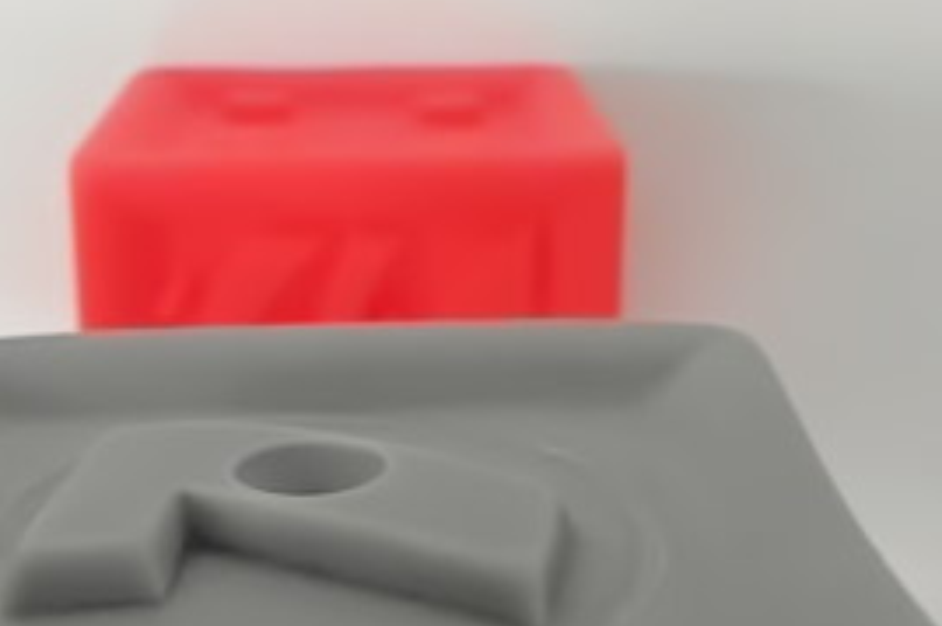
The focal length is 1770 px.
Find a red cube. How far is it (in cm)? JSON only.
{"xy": [243, 194], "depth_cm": 17.3}
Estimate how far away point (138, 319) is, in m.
0.176
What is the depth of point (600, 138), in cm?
18.5
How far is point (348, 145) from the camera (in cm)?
17.9
